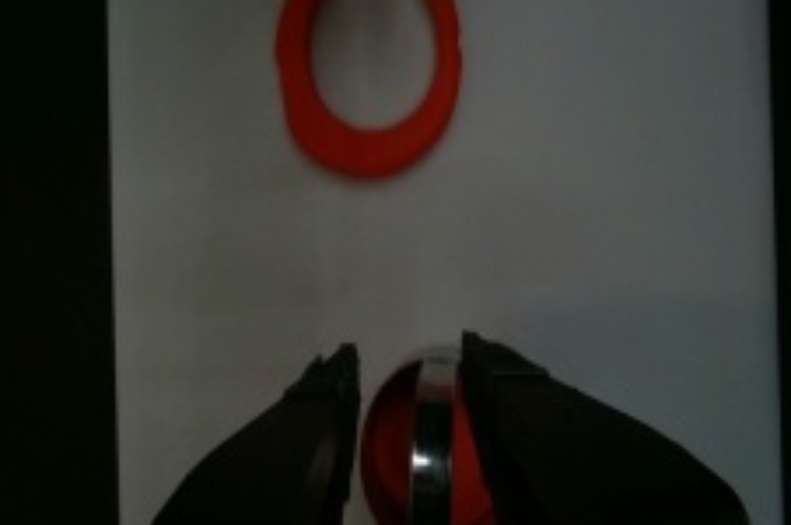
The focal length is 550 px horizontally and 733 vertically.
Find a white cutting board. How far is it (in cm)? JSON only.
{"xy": [593, 204], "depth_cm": 21.7}
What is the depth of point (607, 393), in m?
0.217
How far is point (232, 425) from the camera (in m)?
0.238
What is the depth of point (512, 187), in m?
0.222
